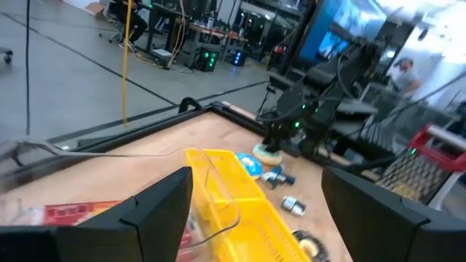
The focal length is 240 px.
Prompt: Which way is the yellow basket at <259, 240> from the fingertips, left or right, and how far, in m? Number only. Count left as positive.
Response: -0.031

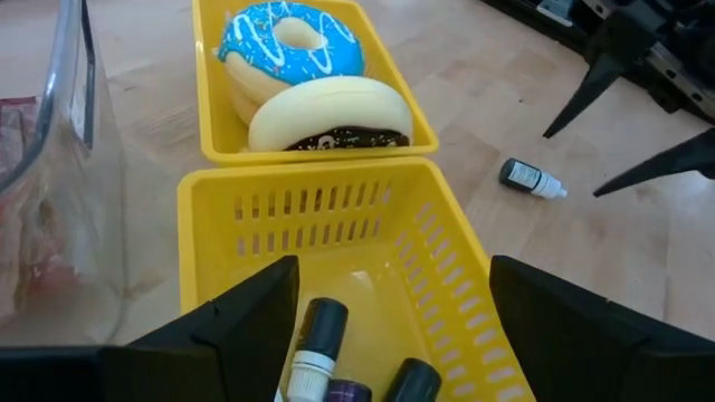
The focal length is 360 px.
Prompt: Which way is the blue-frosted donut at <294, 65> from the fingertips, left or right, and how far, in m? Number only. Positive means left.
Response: +0.045

